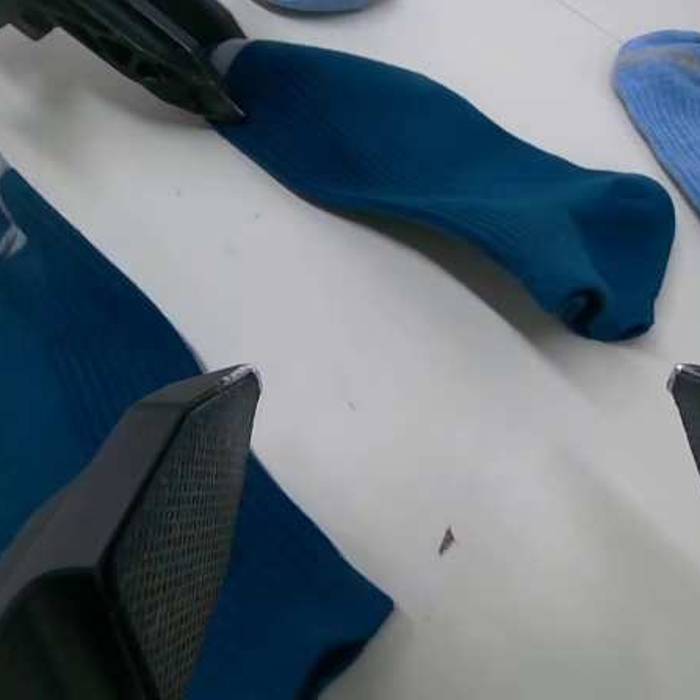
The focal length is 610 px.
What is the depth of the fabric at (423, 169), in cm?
22.2
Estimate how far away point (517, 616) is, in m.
0.146
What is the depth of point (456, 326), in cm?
19.1
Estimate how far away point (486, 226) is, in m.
0.200
